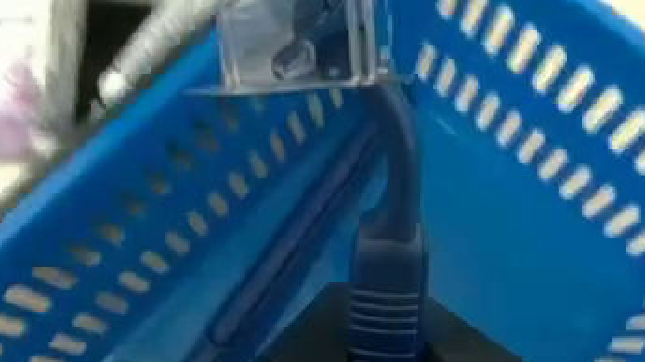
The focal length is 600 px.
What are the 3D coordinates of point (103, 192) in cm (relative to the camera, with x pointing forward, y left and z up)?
(11.6, 4.2, -0.2)

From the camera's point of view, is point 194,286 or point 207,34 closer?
point 207,34

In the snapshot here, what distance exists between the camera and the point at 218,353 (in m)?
0.146

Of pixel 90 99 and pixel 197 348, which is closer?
pixel 197 348

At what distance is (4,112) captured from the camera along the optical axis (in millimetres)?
149

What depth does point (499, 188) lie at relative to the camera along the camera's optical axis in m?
0.158

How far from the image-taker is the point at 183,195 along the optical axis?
0.440 feet

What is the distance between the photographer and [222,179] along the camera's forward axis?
0.140 m

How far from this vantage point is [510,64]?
0.455ft

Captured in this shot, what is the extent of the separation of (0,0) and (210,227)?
79 millimetres

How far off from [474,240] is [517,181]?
0.77 inches

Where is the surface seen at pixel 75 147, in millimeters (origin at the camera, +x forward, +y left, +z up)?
(111, 46, 6)

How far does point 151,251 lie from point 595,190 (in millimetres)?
107

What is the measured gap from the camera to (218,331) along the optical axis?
0.146 meters

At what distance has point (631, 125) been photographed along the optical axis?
12.6cm

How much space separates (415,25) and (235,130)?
0.169 ft

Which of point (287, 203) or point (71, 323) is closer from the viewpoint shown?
point (71, 323)
